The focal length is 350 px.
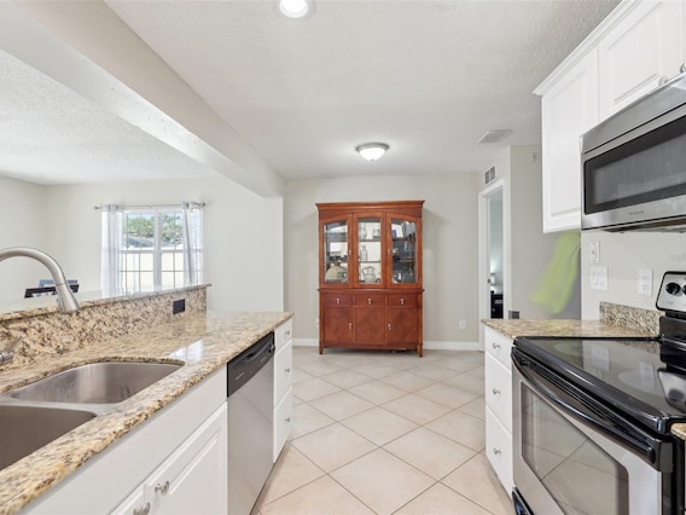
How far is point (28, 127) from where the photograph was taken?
2.95 metres

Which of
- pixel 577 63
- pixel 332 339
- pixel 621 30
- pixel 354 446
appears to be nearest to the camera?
pixel 621 30

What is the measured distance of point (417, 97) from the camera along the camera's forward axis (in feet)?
7.94

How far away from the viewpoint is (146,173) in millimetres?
4563

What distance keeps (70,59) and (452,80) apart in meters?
1.99

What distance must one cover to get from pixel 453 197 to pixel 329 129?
7.51 feet

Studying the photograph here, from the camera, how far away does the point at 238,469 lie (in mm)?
1398

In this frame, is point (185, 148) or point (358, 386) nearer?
point (185, 148)

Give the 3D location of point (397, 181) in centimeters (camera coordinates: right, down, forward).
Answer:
(72, -101, 473)

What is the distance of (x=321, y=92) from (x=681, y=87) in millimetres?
1794

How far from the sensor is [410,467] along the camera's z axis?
205 cm

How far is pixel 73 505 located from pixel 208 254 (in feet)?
14.8

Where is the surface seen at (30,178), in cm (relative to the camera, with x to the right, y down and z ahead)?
(-433, -109, 463)

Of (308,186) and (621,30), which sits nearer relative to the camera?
(621,30)

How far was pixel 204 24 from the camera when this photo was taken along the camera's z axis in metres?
1.61

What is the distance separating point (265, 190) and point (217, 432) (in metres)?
3.24

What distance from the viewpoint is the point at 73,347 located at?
1.34 metres

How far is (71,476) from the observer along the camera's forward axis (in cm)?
62

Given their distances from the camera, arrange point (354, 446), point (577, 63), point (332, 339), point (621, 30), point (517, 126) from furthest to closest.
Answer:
point (332, 339) → point (517, 126) → point (354, 446) → point (577, 63) → point (621, 30)

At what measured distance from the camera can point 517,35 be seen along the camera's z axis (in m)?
1.78

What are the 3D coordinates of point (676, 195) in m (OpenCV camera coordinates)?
(0.96, -0.18, 1.06)

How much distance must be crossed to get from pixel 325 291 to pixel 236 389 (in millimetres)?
2996

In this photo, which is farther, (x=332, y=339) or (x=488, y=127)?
(x=332, y=339)
